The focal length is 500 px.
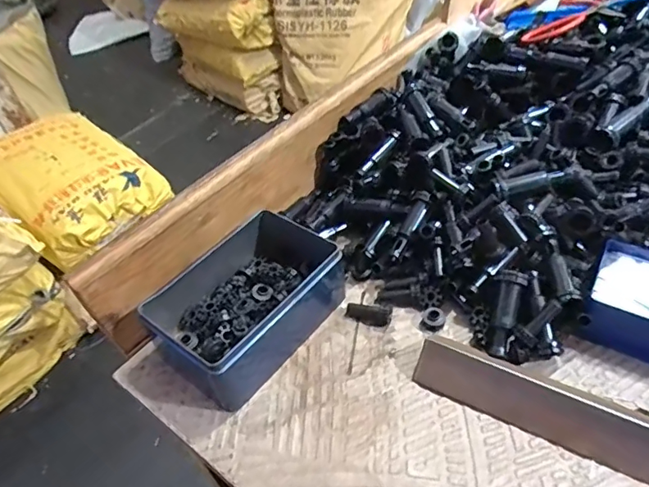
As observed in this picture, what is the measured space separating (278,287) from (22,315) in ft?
3.412

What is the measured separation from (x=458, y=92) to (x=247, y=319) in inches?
15.55

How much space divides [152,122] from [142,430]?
1.474 m

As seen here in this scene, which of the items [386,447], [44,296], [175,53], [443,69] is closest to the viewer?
[386,447]

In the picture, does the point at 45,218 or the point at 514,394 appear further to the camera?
the point at 45,218

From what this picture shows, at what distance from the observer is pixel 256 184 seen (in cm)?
48.3

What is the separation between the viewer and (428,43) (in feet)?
2.023

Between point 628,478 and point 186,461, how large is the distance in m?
1.039

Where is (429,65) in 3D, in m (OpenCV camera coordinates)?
(0.134, -0.225, 0.634)

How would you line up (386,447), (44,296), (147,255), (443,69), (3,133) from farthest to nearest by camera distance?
(3,133)
(44,296)
(443,69)
(147,255)
(386,447)

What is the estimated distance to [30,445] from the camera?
1236 mm

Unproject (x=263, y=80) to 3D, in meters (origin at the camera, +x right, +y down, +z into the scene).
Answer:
(-0.255, -0.682, 2.116)

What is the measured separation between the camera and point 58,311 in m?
1.344

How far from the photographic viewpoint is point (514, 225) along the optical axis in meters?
0.420

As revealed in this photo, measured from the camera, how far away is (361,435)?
0.365 m

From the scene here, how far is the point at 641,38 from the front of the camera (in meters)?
0.561

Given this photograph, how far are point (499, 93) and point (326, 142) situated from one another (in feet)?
0.746

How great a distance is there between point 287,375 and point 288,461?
0.071 metres

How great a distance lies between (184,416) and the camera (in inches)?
15.54

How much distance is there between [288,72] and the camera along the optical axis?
2069 mm

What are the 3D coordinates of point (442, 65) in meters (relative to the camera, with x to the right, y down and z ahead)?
(0.150, -0.226, 0.635)

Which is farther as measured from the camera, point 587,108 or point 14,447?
point 14,447

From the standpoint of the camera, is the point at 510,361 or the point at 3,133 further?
the point at 3,133
